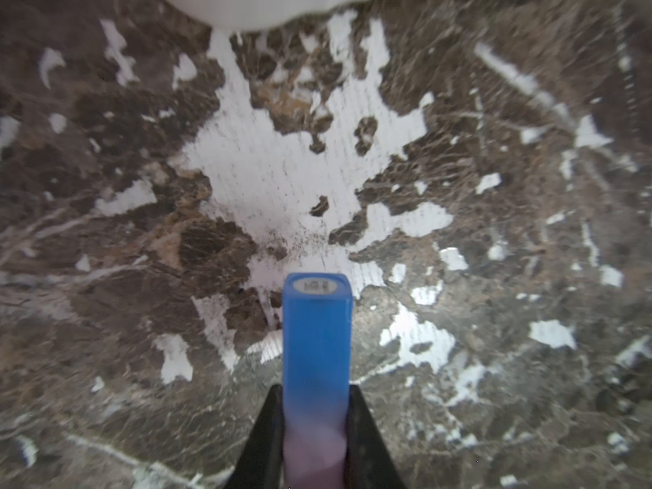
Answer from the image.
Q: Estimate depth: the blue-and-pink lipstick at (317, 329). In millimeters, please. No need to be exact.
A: 73
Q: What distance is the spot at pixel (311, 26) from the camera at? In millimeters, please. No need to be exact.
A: 103
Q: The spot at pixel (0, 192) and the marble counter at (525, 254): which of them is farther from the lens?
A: marble counter at (525, 254)
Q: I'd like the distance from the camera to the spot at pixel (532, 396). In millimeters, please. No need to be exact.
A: 149
